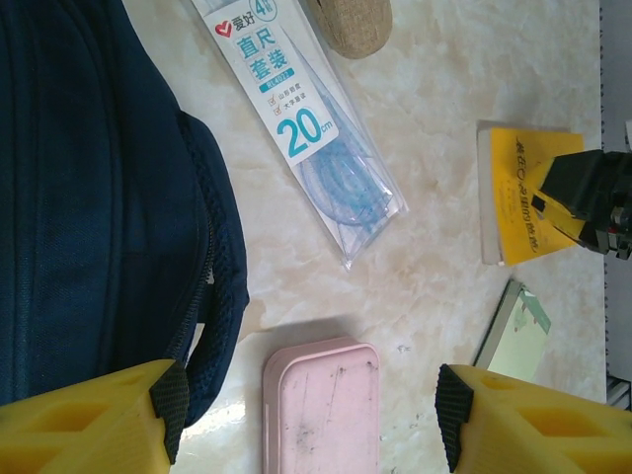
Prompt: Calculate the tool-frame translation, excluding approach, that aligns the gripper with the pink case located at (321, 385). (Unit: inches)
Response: You'd move 0.2 inches to the right and 5.2 inches down.

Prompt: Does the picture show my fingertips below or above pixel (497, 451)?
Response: In the picture, the fingertips are above pixel (497, 451).

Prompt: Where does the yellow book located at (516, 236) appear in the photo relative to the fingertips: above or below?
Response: In the photo, the yellow book located at (516, 236) is above the fingertips.

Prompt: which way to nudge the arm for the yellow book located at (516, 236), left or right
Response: Right, no doubt.

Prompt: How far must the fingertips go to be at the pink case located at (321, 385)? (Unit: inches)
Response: About 7.2 inches.

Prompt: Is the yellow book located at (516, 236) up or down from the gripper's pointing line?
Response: Move down.

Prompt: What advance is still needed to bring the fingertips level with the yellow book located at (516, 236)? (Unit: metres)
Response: 0.307 metres from the fingertips.

